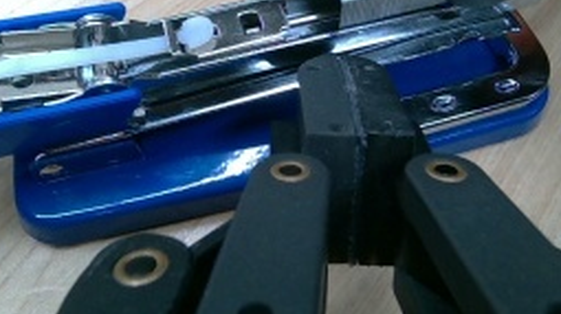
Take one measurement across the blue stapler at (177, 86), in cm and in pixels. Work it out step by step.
True size ≈ 4.4 cm
Opposite edges: (166, 18), (200, 214)
Apparent size = √((200 − 166)² + (214 − 18)²) = 199 px
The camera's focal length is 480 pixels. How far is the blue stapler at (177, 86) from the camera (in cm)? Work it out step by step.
Depth = focal length × true size / apparent size = 480 × 4.4 / 199 = 10.6 cm
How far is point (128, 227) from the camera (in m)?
0.104
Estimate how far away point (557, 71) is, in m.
0.142
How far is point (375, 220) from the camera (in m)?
0.065
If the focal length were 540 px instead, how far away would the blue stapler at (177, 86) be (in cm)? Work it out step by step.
Depth = focal length × true size / apparent size = 540 × 4.4 / 199 = 11.9 cm
